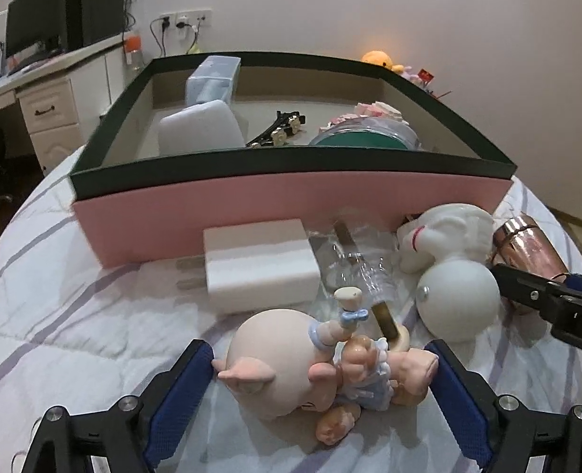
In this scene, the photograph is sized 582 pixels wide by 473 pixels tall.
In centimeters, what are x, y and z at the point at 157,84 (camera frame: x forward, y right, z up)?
(26.3, -14.7, 16.7)

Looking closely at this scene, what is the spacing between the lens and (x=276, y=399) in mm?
81

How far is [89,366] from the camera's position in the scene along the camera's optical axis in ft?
0.314

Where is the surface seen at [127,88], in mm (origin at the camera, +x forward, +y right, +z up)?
(177, -127, 115)

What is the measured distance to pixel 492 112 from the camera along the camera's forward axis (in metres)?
1.244

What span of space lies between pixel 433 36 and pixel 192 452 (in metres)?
1.553

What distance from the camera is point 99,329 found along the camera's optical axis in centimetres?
10.9

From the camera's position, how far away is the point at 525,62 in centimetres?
98.2

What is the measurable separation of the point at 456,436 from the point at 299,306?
8.9 centimetres

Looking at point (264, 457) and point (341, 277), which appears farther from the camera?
point (341, 277)

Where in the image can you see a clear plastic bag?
(360,258)

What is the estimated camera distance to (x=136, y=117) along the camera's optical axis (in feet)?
0.666

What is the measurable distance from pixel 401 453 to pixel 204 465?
0.077m

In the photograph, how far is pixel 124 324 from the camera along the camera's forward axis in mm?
114

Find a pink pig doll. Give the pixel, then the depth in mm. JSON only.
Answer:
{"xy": [318, 373], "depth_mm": 83}

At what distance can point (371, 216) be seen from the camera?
16.1 cm

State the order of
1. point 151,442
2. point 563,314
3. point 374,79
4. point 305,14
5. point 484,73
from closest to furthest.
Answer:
point 151,442, point 563,314, point 374,79, point 305,14, point 484,73

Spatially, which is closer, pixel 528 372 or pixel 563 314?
pixel 563 314

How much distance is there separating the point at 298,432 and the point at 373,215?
120mm

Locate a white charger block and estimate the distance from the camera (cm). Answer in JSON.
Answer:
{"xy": [259, 268], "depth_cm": 12.4}
